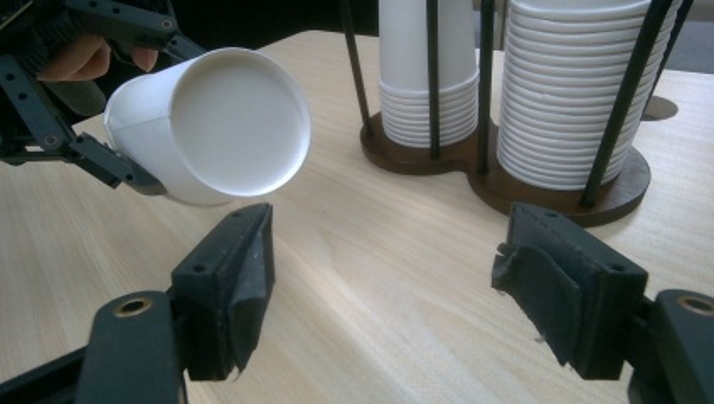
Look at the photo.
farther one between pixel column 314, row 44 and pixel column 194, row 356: Pixel column 314, row 44
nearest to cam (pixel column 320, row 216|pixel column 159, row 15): Pixel column 159, row 15
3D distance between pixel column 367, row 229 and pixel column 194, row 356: 17.3 cm
